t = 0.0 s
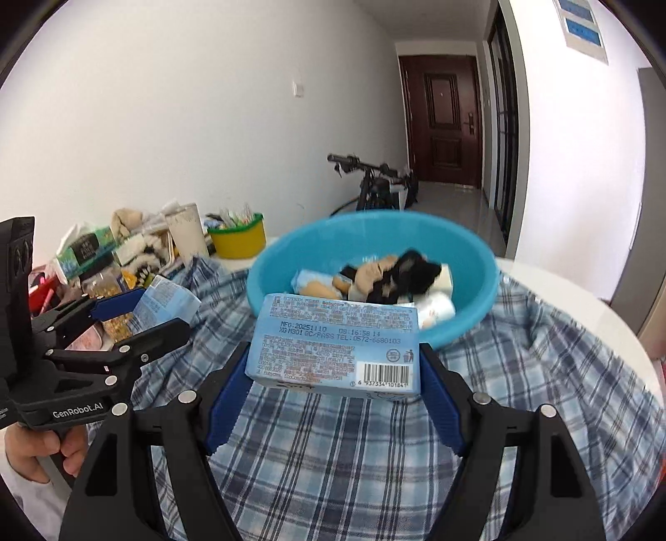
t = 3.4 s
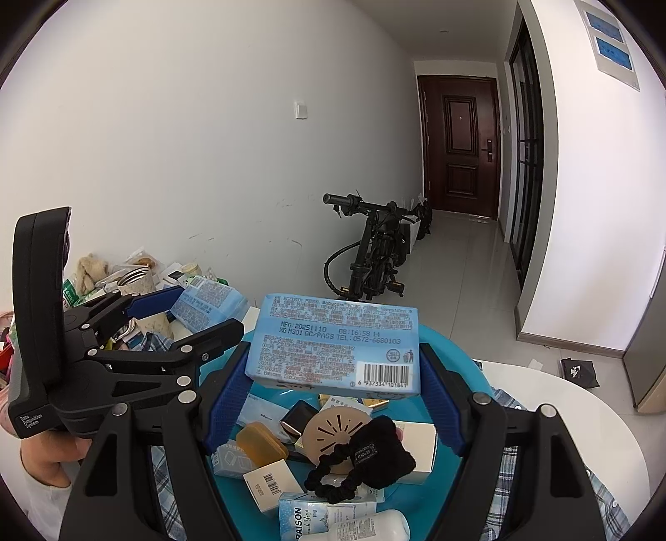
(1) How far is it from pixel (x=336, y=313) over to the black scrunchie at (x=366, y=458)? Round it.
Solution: 0.15m
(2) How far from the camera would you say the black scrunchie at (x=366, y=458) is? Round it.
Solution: 0.18m
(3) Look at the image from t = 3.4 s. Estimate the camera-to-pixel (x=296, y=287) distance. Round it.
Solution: 1.35m
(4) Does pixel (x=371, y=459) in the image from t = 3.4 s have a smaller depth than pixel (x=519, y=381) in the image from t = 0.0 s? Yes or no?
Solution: yes
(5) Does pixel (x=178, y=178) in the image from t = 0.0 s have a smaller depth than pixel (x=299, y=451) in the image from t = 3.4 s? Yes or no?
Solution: no
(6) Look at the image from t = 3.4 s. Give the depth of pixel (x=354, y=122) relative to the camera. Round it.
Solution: 1.56m
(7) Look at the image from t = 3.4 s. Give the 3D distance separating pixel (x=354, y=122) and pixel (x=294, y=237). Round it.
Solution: 1.00m
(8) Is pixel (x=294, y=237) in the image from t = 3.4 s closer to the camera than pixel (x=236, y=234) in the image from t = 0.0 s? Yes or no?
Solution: no
